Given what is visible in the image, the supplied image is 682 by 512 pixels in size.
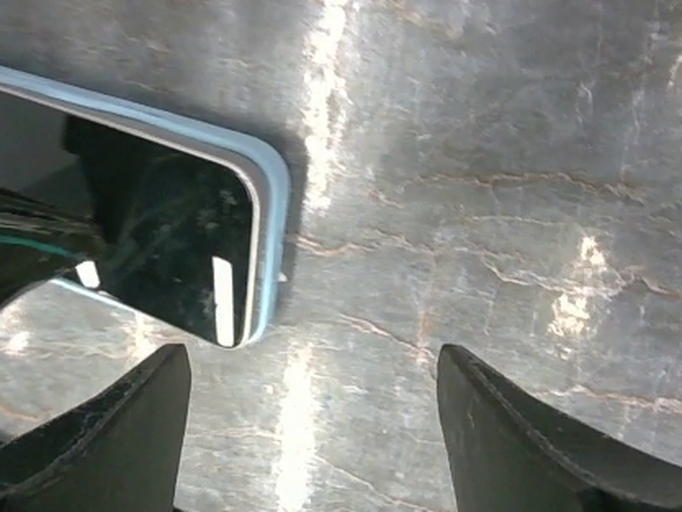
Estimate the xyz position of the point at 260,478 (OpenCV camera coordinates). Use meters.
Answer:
(-0.035, 0.096, 0.273)

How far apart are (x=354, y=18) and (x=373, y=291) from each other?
0.084 meters

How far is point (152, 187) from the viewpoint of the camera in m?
0.201

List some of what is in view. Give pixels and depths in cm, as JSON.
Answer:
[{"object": "phone", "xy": [172, 226], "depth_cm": 20.5}]

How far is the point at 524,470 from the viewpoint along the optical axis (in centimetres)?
8.8

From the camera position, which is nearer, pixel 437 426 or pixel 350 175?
pixel 350 175

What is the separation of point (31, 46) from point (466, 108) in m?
0.146

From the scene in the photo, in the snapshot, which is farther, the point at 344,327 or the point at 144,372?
the point at 344,327

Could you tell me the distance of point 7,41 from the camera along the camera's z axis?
214 millimetres

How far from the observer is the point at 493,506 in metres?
0.103

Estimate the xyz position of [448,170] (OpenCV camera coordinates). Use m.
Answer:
(0.030, -0.024, 0.183)

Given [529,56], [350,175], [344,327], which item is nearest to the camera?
[529,56]

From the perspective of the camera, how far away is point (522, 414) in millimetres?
99

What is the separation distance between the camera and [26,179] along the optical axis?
222 mm

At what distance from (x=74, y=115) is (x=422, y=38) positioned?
0.111m

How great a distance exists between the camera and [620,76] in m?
0.158

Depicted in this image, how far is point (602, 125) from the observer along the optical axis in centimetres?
16.4

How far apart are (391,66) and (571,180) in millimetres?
57
